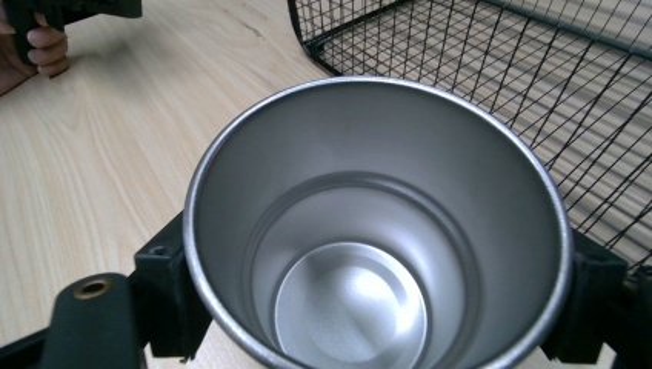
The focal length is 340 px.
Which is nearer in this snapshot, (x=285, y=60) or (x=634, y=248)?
(x=634, y=248)

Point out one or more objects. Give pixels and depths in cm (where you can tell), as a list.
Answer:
- basket [538, 69]
- cup [346, 191]: 10.9 cm

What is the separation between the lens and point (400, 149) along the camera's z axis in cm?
9.5

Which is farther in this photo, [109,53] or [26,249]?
[109,53]

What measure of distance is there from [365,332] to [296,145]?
61 millimetres

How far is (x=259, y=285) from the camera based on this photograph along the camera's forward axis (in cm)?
9.9

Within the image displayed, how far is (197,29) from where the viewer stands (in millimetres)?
376

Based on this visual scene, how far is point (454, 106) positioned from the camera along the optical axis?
0.258ft

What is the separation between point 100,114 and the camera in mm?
291

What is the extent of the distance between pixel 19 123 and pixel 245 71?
0.20 metres

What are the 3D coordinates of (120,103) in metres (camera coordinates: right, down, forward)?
(-0.184, -0.072, 0.299)

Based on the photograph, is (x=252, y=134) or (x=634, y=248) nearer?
(x=252, y=134)

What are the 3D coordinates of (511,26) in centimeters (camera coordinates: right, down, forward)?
(18.1, -15.4, 32.4)

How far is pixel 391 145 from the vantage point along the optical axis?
0.313 ft

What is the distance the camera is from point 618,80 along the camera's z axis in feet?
0.86

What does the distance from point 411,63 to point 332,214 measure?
0.23 meters

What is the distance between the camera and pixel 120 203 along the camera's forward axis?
0.23m
